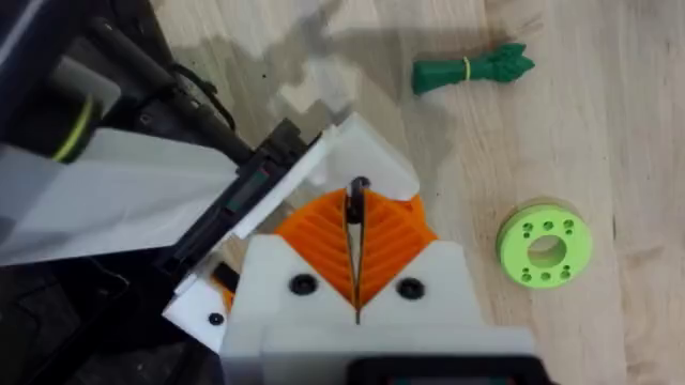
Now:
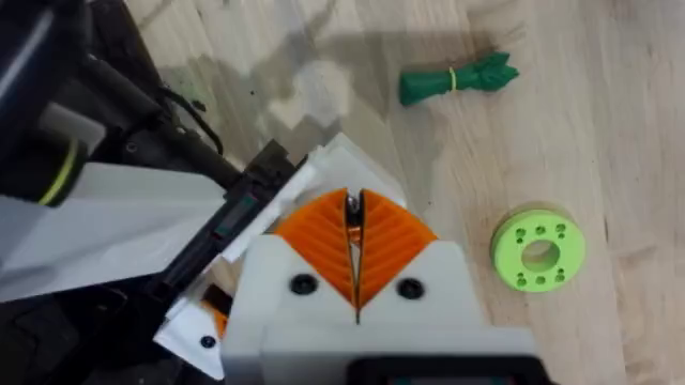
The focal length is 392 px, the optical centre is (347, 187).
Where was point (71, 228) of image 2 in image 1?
[86, 188]
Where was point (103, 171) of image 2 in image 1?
[116, 136]
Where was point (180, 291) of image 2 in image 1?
[189, 267]
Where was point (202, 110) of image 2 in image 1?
[214, 91]
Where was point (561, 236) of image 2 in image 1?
[568, 233]
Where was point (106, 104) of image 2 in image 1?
[122, 72]
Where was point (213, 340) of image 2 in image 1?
[221, 318]
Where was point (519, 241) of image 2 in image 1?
[526, 236]
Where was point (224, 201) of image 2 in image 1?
[236, 176]
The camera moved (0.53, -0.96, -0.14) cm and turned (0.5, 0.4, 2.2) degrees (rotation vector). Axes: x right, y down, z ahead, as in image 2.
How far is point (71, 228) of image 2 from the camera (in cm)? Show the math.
In image 1: (86, 188)
Lens distortion: small
With the camera's turn undone = (86, 188) rotated by (-0.5, -0.4, -2.2) degrees = (82, 202)
Disparity in y = 202 - 228 = -26 px
Pixels from centre = 202 - 187 = 15 px
Depth = (focal length * move down - pixels from centre * move ahead) / disparity = (392 * (-0.96) - 15 * (-0.14)) / (-26) = (-376.32 - (-2.1)) / (-26) = -374.22 / (-26) = 14.4 cm
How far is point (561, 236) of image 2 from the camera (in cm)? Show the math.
In image 1: (568, 233)
Lens distortion: small
With the camera's turn undone = (568, 233) rotated by (-0.5, -0.4, -2.2) degrees = (566, 228)
Disparity in y = 228 - 236 = -8 px, too small to triangulate
Estimated depth: about 38.9 cm
